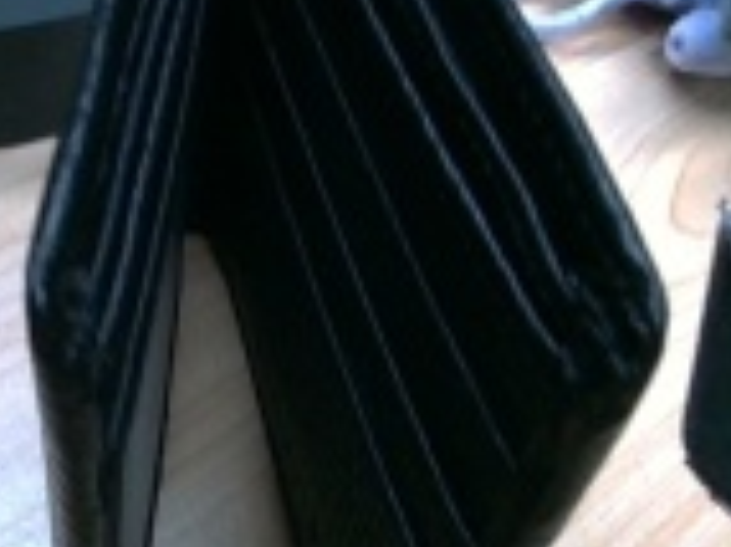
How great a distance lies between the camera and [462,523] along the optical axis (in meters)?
0.091

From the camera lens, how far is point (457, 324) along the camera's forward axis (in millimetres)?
85

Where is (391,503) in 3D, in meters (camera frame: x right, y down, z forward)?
(0.002, 0.020, 0.101)

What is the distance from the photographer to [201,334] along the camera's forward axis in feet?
0.642

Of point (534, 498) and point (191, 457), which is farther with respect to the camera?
point (191, 457)

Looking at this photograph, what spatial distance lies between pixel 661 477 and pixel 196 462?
0.076 m

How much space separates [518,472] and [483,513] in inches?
0.46

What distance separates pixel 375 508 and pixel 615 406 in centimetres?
3.2

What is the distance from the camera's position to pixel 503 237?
0.257ft

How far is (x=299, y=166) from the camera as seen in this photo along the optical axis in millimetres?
130

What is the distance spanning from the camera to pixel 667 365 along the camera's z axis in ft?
0.704

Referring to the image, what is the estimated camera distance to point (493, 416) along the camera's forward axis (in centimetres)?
8.1

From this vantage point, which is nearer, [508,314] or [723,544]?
[508,314]

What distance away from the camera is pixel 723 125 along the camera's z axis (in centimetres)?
27.2

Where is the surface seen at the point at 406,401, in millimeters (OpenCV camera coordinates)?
(3, 11, 95)
